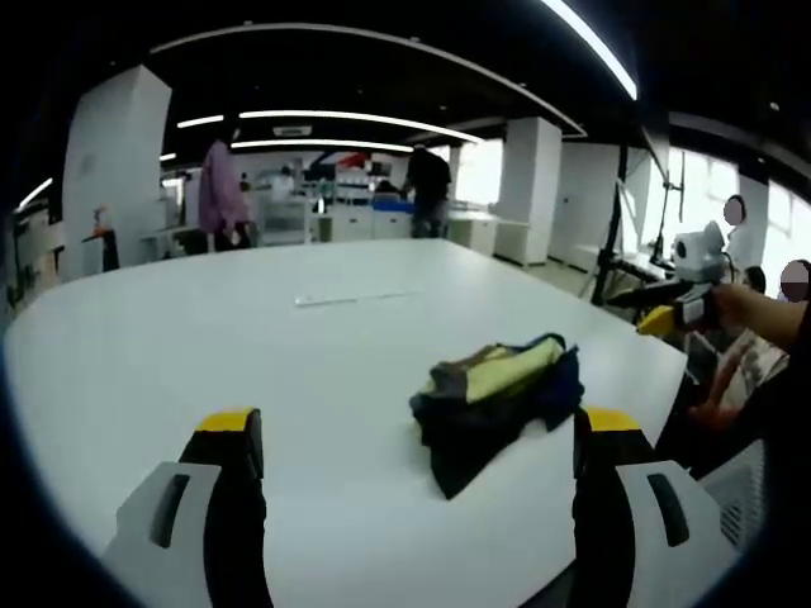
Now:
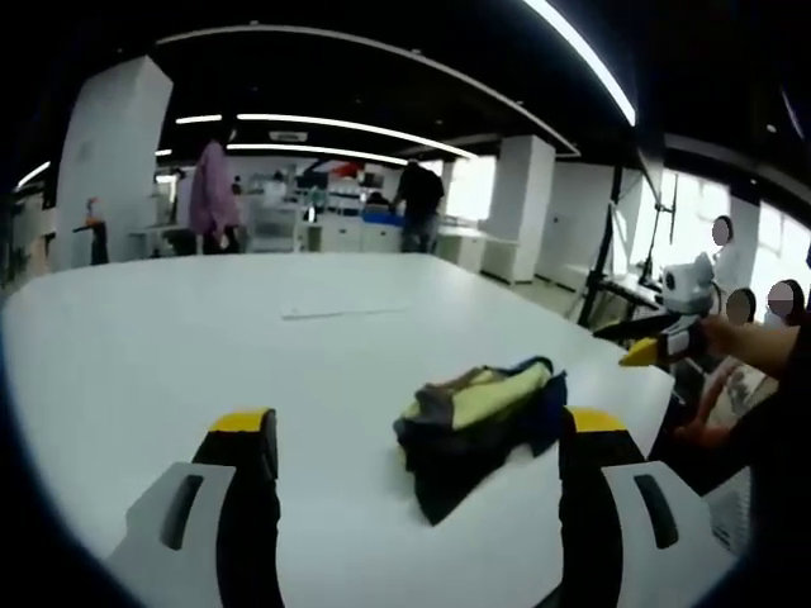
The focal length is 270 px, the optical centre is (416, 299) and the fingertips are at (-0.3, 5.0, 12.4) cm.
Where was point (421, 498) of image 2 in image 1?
[436, 472]
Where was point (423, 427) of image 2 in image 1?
[439, 401]
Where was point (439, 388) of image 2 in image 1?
[453, 365]
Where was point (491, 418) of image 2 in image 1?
[503, 392]
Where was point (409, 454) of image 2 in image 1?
[425, 428]
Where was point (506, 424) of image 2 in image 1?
[519, 398]
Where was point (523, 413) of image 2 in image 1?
[536, 387]
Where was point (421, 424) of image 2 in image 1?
[437, 398]
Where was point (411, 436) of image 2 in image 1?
[426, 410]
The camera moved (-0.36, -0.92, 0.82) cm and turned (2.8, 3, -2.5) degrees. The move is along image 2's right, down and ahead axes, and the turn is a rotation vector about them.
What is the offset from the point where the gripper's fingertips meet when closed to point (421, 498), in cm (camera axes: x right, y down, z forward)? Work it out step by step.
In image 1: (436, 472)
Lens distortion: too large to triangulate
Estimated depth ≈ 18.5 cm
Right of the camera ≈ 0.4 cm
Down from the camera ≈ 17.1 cm
From the fingertips = (right, down, depth) - fingertips = (0.4, 17.1, 18.5) - (-0.3, 5.0, 12.4) = (0.7, 12.1, 6.1) cm
Between the fingers? no
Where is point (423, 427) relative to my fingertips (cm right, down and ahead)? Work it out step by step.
In image 1: (439, 401)
Lens distortion: too large to triangulate
Estimated depth ≈ 22.5 cm
Right of the camera ≈ 0.7 cm
Down from the camera ≈ 11.7 cm
From the fingertips = (right, down, depth) - fingertips = (0.7, 11.7, 22.5) - (-0.3, 5.0, 12.4) = (1.0, 6.7, 10.1) cm
Between the fingers? no
